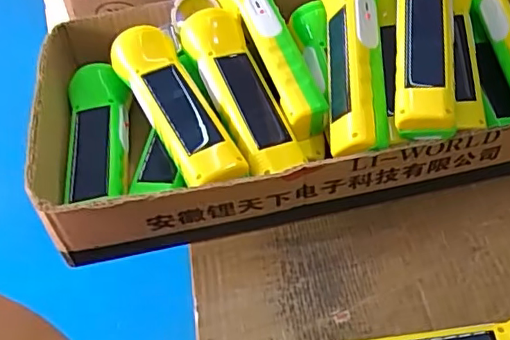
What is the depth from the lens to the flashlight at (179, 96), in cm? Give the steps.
Edge pixels: (126, 29), (221, 181)
Actual size across the view: about 13.7 cm
Size in pixels = sqrt((221 - 126)^2 + (181 - 29)^2) = 179 px
Focal length: about 550 px
Depth = focal length * actual size / size in pixels = 550 * 13.7 / 179 = 42.1 cm
